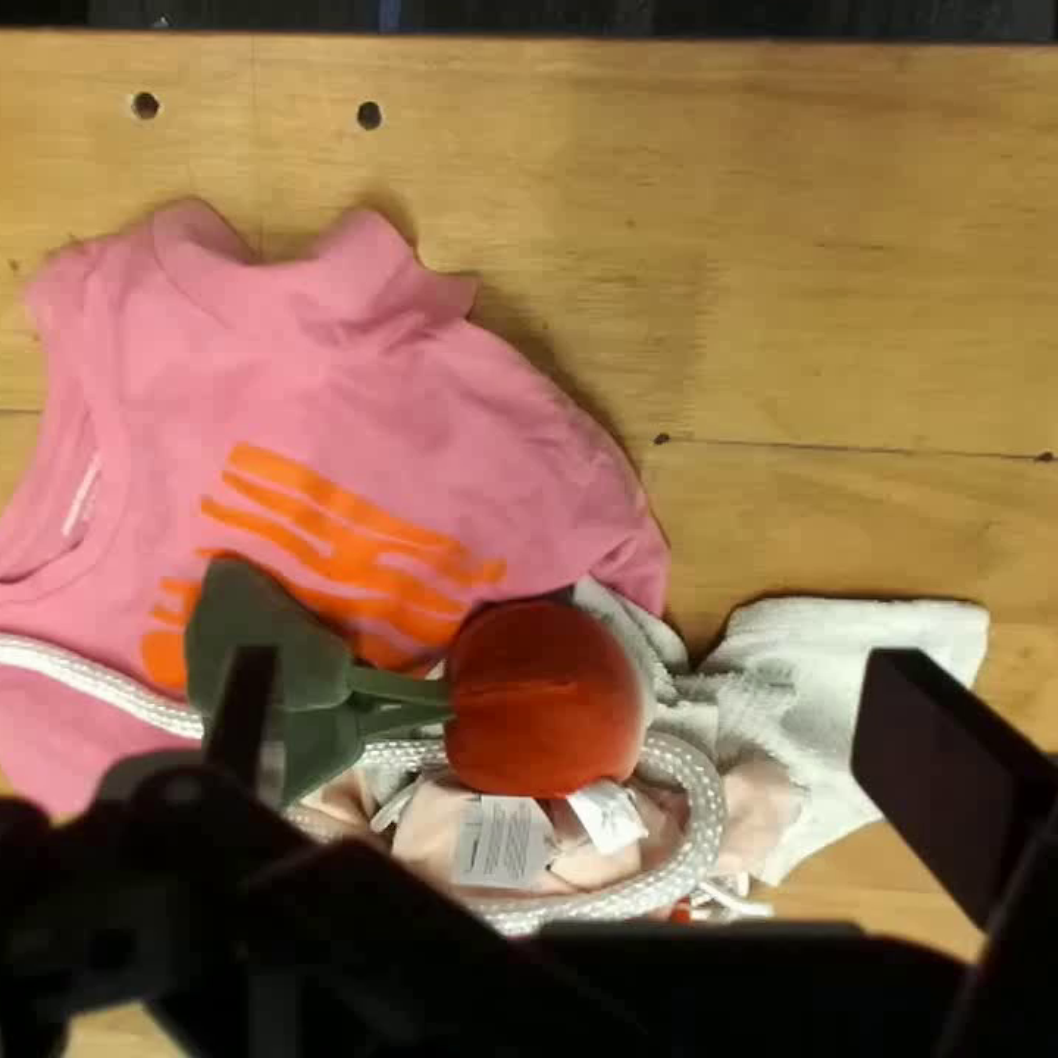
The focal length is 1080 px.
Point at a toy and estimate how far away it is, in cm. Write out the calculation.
Location: (547, 698)
Edges: (543, 598), (547, 801)
Span in pixels = √((547 - 543)² + (801 - 598)²) = 203 px
Real span ≈ 7.4 cm
Distance from the camera = focal length · real span / span in pixels = 1080 · 7.4 / 203 = 39.4 cm
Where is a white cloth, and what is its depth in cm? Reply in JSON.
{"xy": [792, 695], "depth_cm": 44.3}
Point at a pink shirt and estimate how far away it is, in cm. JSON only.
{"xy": [306, 375], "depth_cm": 39.7}
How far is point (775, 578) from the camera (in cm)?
44.8
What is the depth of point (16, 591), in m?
0.48
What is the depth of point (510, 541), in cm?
40.4
